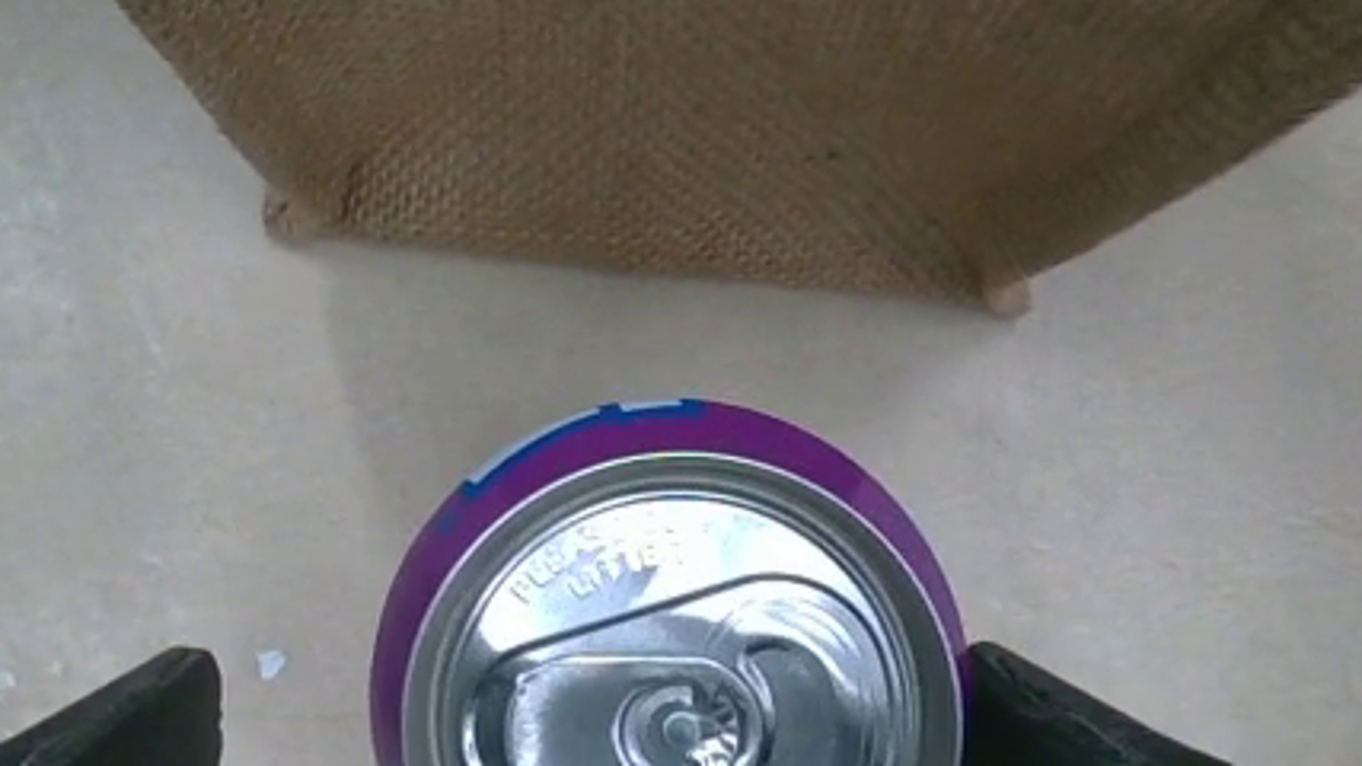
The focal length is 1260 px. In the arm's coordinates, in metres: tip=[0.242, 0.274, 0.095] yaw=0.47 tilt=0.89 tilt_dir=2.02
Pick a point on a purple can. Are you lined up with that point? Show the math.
Purple can: pixel (671, 665)
Where the gripper would land if lowered vertically: (579, 670)
Offset right in the picture ≈ 0.009 m
Offset up in the picture ≈ 0.004 m
Picture right, in the arm's axes = (cos(yaw), sin(yaw)) = (cos(0.47), sin(0.47)) = (0.892, 0.453)
Picture up, in the arm's axes = (-sin(yaw), cos(yaw)) = (-0.453, 0.892)
Move = offset right × picture right + offset up × picture up = 0.009 × (0.892, 0.453) + 0.004 × (-0.453, 0.892) = (0.006, 0.008) m
Target = tip + move = (0.242, 0.274) + (0.006, 0.008) = (0.248, 0.282) m
Distance to move = √(0.006² + 0.008²) = 0.010 m
Lined up (within 0.02 m)? 0.010 < 0.02, so yes
